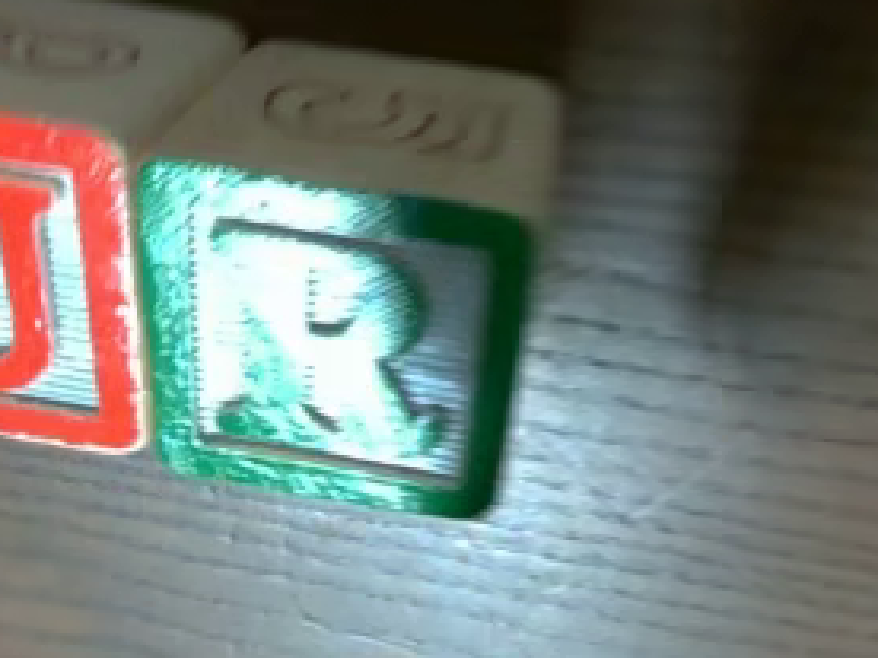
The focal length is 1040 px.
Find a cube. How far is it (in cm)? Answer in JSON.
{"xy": [345, 185], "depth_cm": 7.3}
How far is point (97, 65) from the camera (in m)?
0.082
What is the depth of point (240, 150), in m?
0.075
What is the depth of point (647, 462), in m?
0.122
